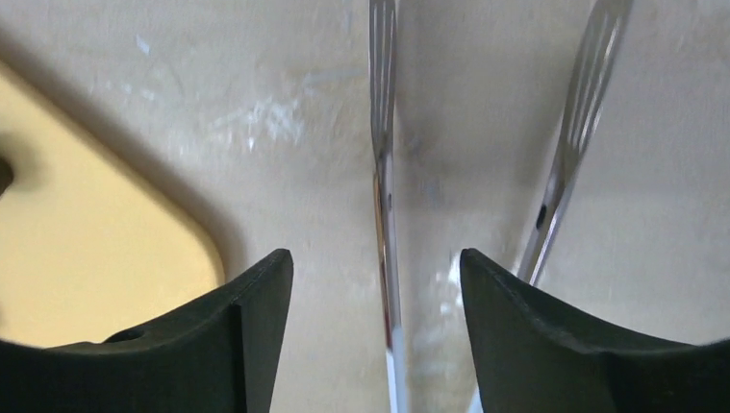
Does the gap between the lens and the spot at pixel (687,204) exceed 80 mm?

yes

What is the depth value of the spot at pixel (681,407)?

44 mm

Using depth, how far is the spot at pixel (10,148) from the spot at pixel (454,353)?

229 mm

How far from the camera would you say the spot at pixel (263,412) is?

112 mm

Looking at this photo, what's the depth of the spot at pixel (191,145)?

187 mm

distance from camera to the spot at pixel (454,353)?

203 mm

